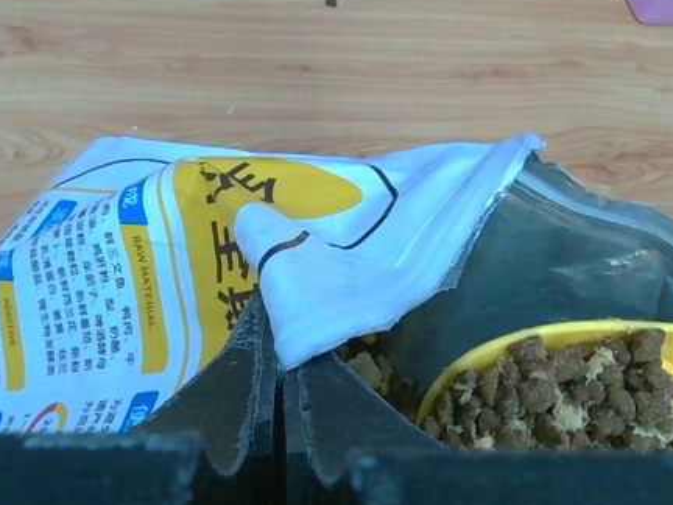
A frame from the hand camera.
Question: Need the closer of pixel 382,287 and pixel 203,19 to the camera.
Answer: pixel 382,287

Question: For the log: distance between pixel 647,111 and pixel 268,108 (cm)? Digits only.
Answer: 29.2

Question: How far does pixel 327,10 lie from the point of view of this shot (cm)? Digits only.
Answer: 48.9

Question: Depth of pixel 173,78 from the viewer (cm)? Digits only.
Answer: 44.4

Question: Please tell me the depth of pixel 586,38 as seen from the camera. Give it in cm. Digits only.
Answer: 53.6

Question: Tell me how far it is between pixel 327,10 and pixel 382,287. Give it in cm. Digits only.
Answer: 40.5

